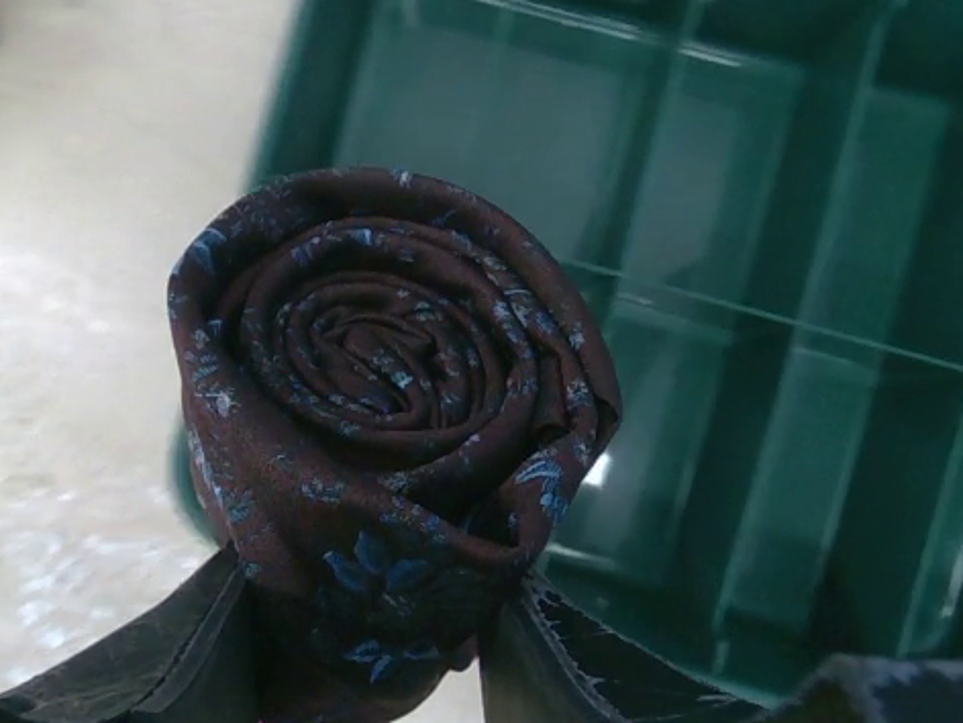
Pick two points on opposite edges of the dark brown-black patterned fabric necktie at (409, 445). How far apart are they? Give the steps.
Actual span ≈ 8.1 cm
Edge pixels: (330, 170), (471, 661)
Apparent span = √((471 − 330)² + (661 − 170)²) = 511 px
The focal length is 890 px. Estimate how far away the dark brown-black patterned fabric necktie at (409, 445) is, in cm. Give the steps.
Distance = focal length × actual span / apparent span = 890 × 8.1 / 511 = 14.1 cm
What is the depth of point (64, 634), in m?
0.365
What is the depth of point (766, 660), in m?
0.317
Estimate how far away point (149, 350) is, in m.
0.364
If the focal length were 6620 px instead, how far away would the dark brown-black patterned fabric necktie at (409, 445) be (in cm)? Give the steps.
Distance = focal length × actual span / apparent span = 6620 × 8.1 / 511 = 104.9 cm
